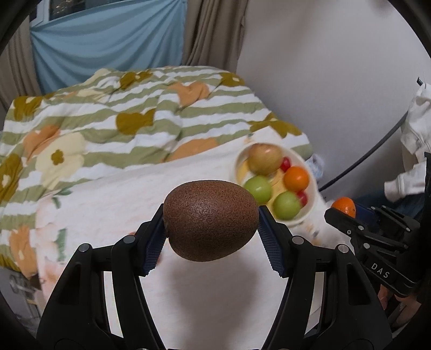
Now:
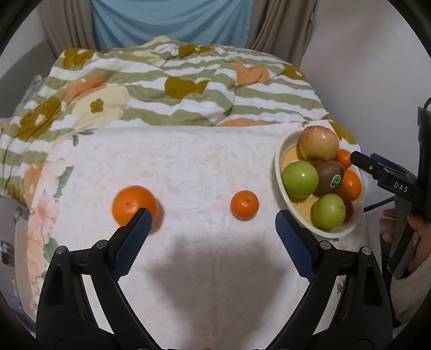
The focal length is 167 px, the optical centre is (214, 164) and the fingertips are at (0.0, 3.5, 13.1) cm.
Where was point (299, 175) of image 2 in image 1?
[255, 190]
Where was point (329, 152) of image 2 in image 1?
[274, 165]
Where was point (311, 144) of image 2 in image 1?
[258, 161]
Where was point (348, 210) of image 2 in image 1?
[303, 198]
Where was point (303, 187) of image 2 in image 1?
[260, 198]
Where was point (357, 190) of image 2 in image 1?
[306, 181]
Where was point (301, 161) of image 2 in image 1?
[253, 175]
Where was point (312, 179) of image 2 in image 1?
[265, 191]
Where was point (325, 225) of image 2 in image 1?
[286, 216]
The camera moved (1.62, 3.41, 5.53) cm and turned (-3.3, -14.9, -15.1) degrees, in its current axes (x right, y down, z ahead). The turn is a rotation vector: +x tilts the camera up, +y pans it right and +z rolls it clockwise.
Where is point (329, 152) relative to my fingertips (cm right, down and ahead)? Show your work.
In image 1: (274, 165)
Lens distortion: too large to triangulate
Estimated depth ≈ 20.9 cm
Right of the camera ≈ 17.4 cm
Down from the camera ≈ -1.8 cm
Offset = (right, down, depth) - fingertips = (17.4, -1.8, 20.9) - (0.0, 3.5, 13.1) = (17.4, -5.3, 7.8) cm
Would closing now pinch that exact spot? no
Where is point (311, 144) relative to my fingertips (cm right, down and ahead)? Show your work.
In image 1: (258, 161)
Lens distortion: too large to triangulate
Estimated depth ≈ 22.1 cm
Right of the camera ≈ 14.7 cm
Down from the camera ≈ -3.1 cm
Offset = (right, down, depth) - fingertips = (14.7, -3.1, 22.1) - (0.0, 3.5, 13.1) = (14.7, -6.6, 9.0) cm
Would closing now pinch that exact spot? no
